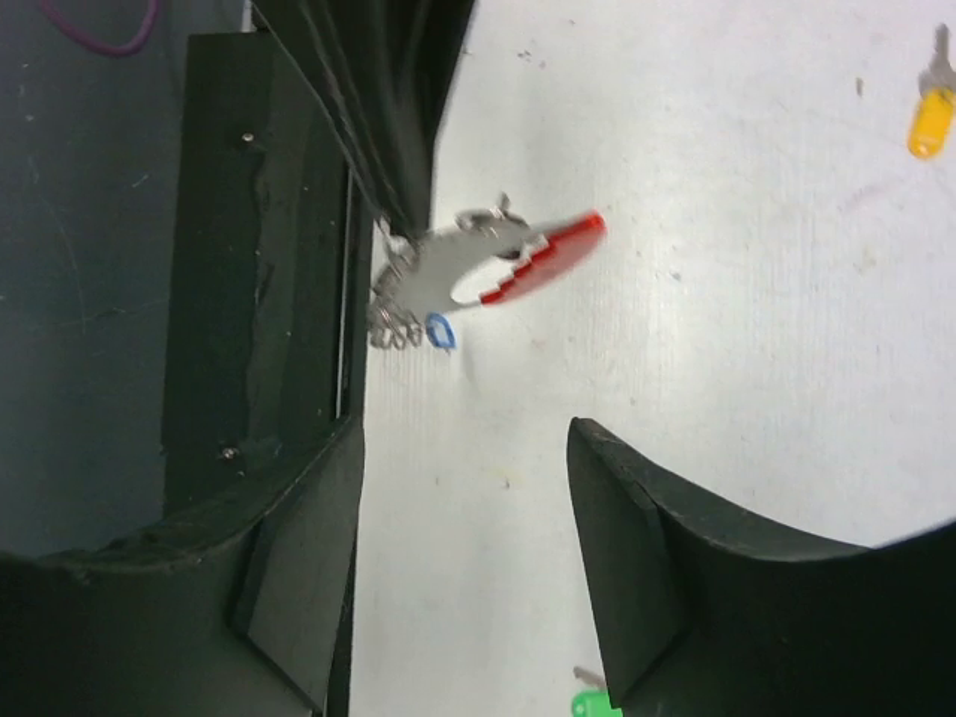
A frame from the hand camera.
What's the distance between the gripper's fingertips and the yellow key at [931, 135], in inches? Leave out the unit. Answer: 17.4
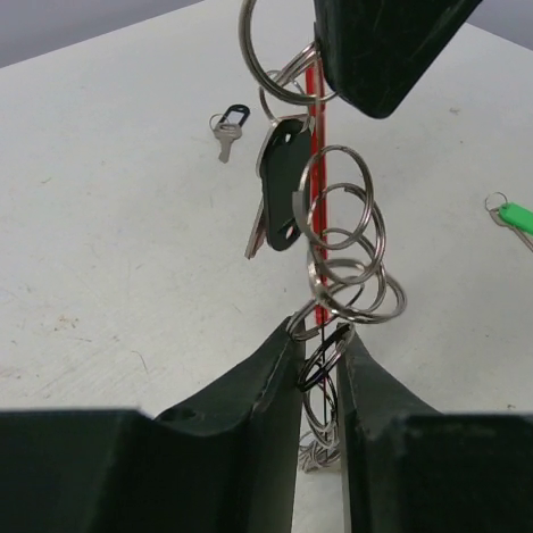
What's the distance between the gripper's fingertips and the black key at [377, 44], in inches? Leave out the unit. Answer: 3.6
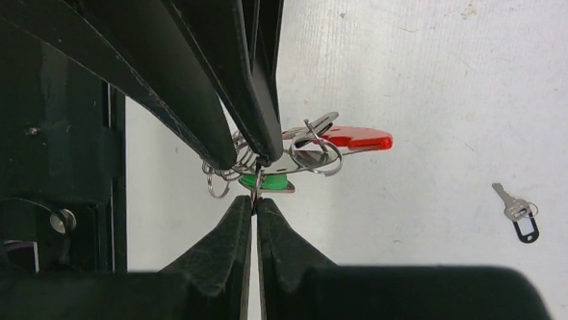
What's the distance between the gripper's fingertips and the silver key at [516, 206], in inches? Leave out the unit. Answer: 15.8
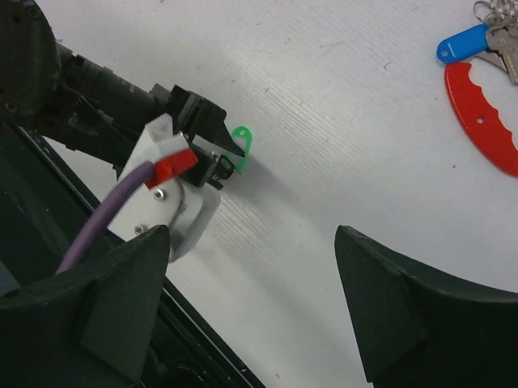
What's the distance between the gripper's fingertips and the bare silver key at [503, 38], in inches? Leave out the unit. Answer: 11.4
